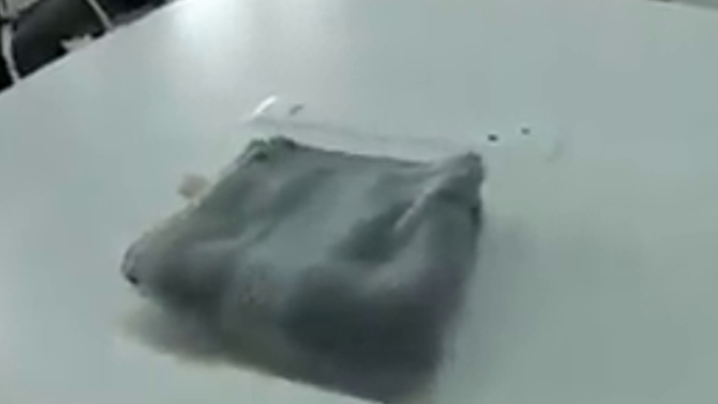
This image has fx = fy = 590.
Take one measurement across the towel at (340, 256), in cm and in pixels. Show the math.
Real size ≈ 19.1 cm
Opposite edges: (166, 218), (467, 285)
Apparent size = √((467 − 166)² + (285 − 218)²) = 308 px
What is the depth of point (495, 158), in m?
0.48
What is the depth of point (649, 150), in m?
0.48
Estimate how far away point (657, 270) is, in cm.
35.2
